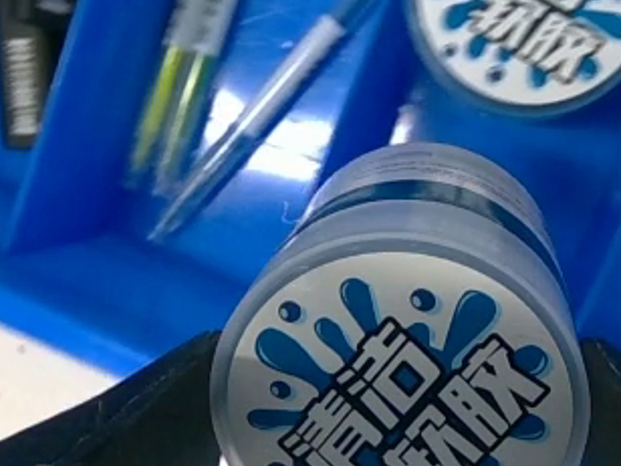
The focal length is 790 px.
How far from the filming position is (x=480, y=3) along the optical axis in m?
0.193

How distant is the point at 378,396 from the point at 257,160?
0.568ft

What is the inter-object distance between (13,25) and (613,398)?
246mm

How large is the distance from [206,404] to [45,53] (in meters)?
0.191

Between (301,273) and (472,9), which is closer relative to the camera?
(301,273)

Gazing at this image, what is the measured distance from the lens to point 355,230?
0.125 metres

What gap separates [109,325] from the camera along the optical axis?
22.6cm

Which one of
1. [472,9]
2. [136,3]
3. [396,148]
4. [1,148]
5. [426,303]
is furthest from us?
[1,148]

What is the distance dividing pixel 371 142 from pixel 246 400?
14.5 cm

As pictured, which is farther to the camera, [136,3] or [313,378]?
[136,3]

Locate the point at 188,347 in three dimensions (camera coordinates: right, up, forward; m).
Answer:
(-0.020, -0.020, 0.139)

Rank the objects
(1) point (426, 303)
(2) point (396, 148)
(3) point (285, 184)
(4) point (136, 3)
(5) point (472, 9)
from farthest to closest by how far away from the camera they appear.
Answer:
(3) point (285, 184)
(4) point (136, 3)
(5) point (472, 9)
(2) point (396, 148)
(1) point (426, 303)

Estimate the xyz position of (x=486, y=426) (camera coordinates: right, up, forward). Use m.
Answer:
(0.028, -0.031, 0.122)

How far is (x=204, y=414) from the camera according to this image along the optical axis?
134mm

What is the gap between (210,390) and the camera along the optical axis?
134mm

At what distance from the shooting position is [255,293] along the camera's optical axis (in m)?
0.126

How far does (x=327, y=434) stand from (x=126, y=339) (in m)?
0.107

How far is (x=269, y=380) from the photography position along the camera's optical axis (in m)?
0.128

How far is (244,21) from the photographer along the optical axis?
0.930 ft

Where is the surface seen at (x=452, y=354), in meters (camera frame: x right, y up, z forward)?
(0.022, -0.019, 0.120)

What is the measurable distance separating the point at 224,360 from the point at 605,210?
0.166 metres

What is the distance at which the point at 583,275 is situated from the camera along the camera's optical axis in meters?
0.246

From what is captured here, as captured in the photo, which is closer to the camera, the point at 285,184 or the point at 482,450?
the point at 482,450
